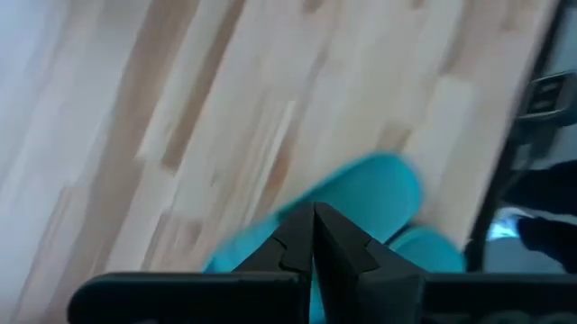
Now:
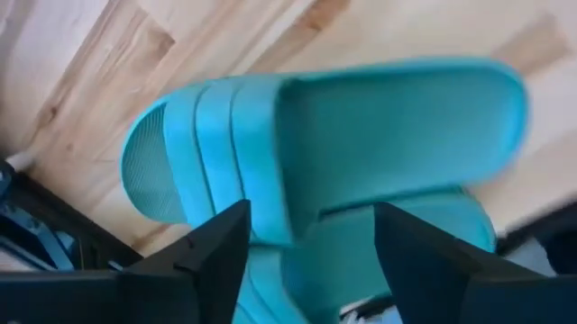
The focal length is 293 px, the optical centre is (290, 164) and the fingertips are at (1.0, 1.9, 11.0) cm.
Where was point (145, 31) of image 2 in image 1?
[183, 227]
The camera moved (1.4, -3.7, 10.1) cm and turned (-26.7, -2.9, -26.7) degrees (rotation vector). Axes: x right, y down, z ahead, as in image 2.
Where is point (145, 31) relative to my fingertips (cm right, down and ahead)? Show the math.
Match in image 1: (183, 227)
Lens distortion: small
Without the rotation = (183, 227) rotated by (26.7, 2.9, 26.7) degrees = (210, 39)
Disparity in x = 210 - 145 = 65 px
Pixels from centre = 210 - 290 = -80 px
Depth = (focal length * move right - pixels from centre * move ahead) / disparity = (293 * 1.4 - (-80) * 10.1) / 65 = (410.2 - (-808)) / 65 = 1218.2 / 65 = 18.7 cm
Right of the camera: about -9.3 cm
Down from the camera: about -8.7 cm
From the fingertips = (right, down, depth) - fingertips = (-9.3, -8.7, 18.7) - (1.0, 1.9, 11.0) = (-10.3, -10.6, 7.7) cm
Is that point where the fingertips would close? no
